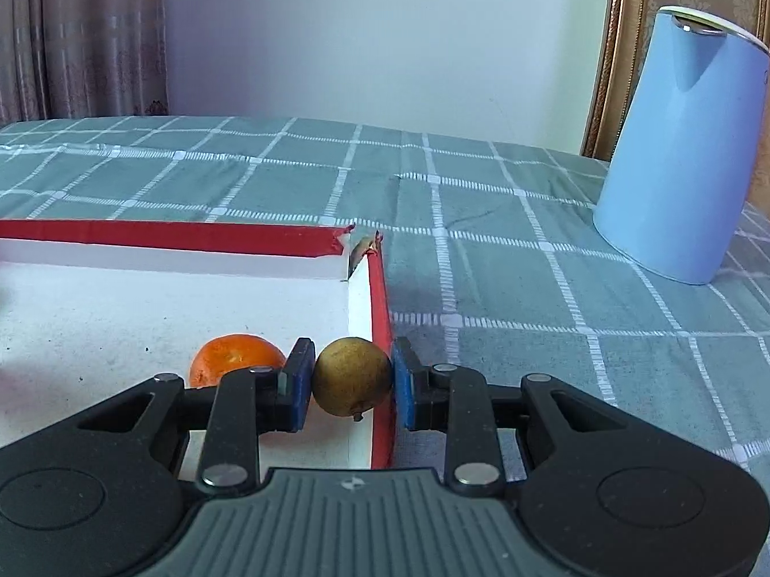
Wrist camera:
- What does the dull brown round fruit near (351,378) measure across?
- about 2.5cm
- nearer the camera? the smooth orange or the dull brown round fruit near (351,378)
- the dull brown round fruit
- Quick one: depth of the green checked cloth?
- about 28.2cm
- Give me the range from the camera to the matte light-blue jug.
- about 27.6cm
